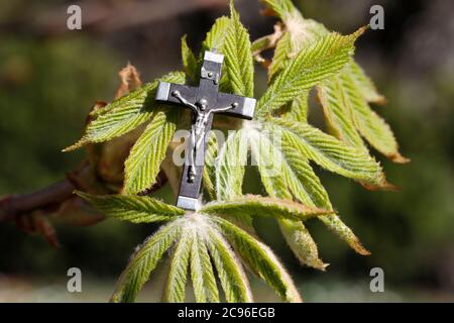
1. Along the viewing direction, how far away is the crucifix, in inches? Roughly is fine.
13 inches
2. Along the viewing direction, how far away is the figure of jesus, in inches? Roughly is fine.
13 inches
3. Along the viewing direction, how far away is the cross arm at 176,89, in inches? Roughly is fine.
13 inches
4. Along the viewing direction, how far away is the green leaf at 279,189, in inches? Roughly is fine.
13 inches
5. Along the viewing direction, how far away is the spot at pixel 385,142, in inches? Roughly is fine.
15 inches
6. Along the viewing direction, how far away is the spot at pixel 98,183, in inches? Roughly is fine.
15 inches
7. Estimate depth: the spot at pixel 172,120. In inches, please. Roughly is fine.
13 inches
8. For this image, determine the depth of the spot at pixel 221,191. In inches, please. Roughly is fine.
13 inches
